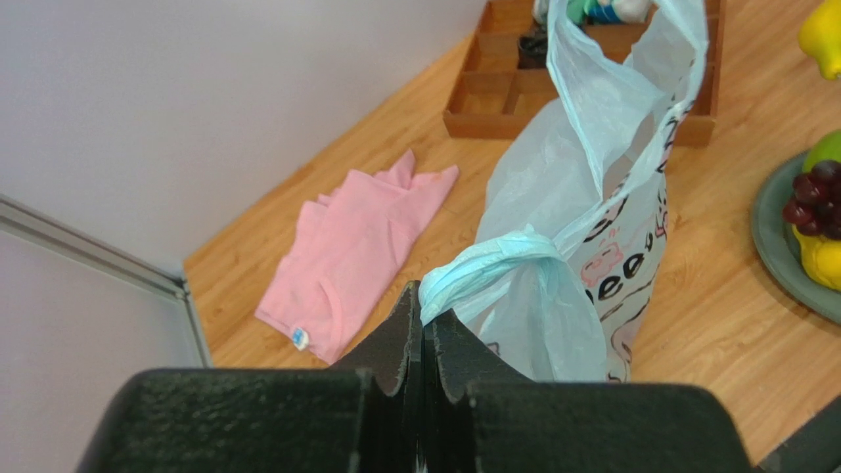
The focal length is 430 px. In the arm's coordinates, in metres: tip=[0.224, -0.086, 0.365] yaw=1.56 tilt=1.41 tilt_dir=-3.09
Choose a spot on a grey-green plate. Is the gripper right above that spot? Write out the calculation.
Grey-green plate: at (778, 247)
Going straight down, the gripper lands at: (547, 422)
Error right in the image ≈ 0.249 m
Error up in the image ≈ 0.151 m
Image right, in the arm's axes = (cos(yaw), sin(yaw)) = (cos(1.56), sin(1.56)) = (0.011, 1.000)
Image up, in the arm's axes = (-sin(yaw), cos(yaw)) = (-1.000, 0.011)
Move = error right × image right + error up × image up = 0.249 × (0.011, 1.000) + 0.151 × (-1.000, 0.011) = (-0.148, 0.251) m
Target = tip + move = (0.224, -0.086) + (-0.148, 0.251) = (0.076, 0.165) m
Distance to move = √((-0.148)² + 0.251²) = 0.291 m
Lined up (within 0.02 m)? 0.291 ≥ 0.02, so no
